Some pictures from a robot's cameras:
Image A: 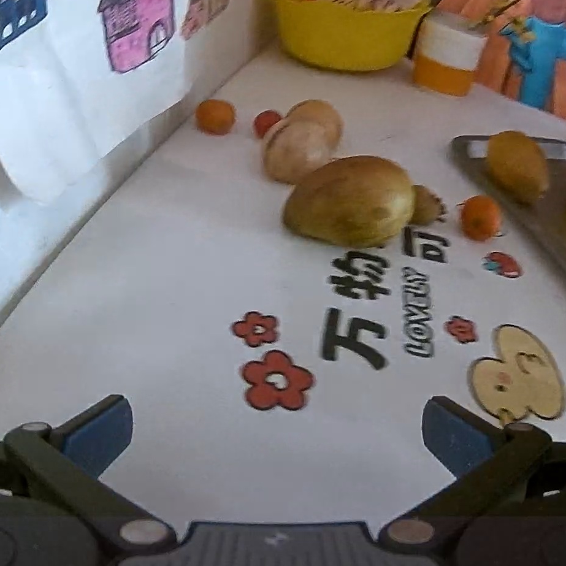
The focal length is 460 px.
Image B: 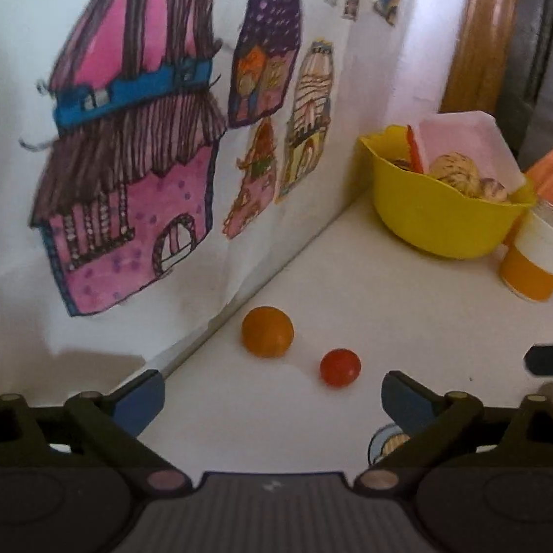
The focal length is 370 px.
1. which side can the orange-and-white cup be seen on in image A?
Right
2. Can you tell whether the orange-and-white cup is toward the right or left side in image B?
Right
